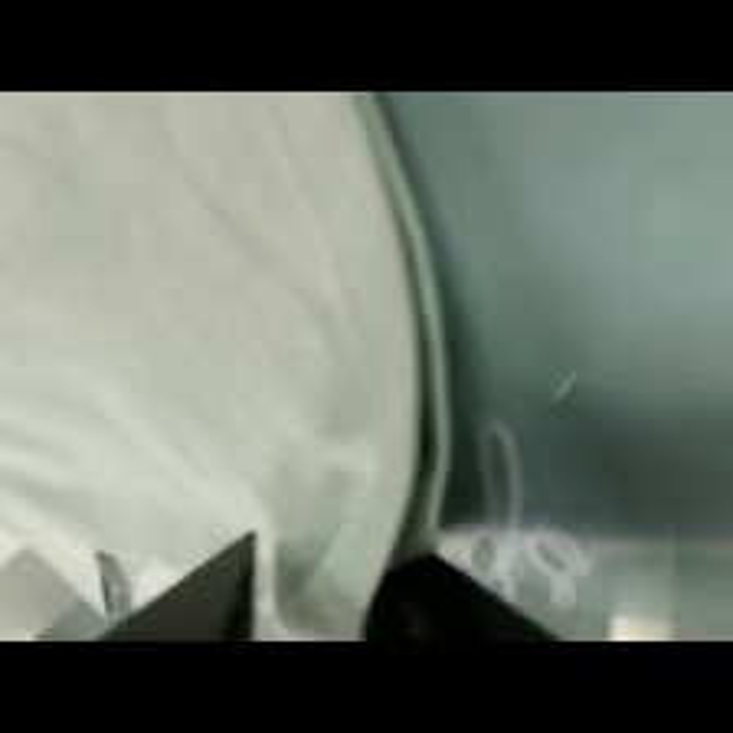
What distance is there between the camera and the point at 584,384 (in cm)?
12.6

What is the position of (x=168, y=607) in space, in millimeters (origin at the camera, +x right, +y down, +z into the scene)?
(-28, 38, 142)

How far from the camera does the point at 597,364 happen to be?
12.3 cm

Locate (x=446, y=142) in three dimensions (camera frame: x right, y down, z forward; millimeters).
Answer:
(20, -41, 115)

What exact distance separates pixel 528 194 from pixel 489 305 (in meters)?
0.020

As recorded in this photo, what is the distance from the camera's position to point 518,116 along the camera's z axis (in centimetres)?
10.7

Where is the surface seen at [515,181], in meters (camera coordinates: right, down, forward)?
(0.030, -0.034, 0.114)

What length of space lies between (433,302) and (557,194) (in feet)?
0.095

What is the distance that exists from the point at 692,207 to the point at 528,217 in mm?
23

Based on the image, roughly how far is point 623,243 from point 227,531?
0.499 feet

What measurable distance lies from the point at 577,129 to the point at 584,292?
0.080 feet

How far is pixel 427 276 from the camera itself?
12.9 centimetres

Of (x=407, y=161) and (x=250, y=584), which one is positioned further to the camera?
(x=250, y=584)

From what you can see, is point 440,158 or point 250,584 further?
point 250,584

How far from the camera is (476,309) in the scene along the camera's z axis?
12.9cm

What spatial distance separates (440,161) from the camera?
11.6 centimetres

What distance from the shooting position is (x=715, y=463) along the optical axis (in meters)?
0.123

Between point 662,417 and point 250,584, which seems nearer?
point 662,417

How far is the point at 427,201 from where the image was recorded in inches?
4.74

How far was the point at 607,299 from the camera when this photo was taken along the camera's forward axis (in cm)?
11.5
